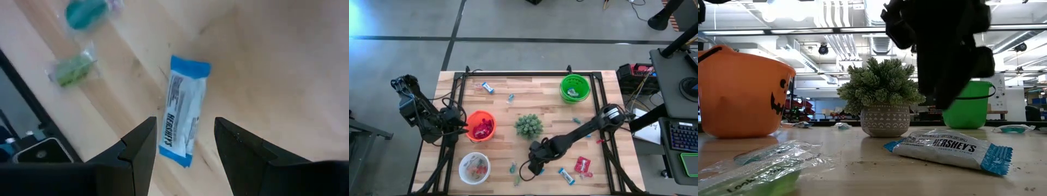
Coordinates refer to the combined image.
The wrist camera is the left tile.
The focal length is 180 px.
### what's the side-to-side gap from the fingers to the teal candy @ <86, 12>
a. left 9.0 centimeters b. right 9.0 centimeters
a. left 9.0 centimeters

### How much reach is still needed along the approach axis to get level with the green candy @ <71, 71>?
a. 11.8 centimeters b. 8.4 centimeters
b. 8.4 centimeters

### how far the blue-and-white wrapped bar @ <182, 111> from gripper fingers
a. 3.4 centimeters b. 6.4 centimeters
a. 3.4 centimeters

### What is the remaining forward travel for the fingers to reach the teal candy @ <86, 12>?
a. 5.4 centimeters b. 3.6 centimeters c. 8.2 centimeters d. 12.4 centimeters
c. 8.2 centimeters

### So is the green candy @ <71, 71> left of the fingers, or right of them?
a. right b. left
b. left

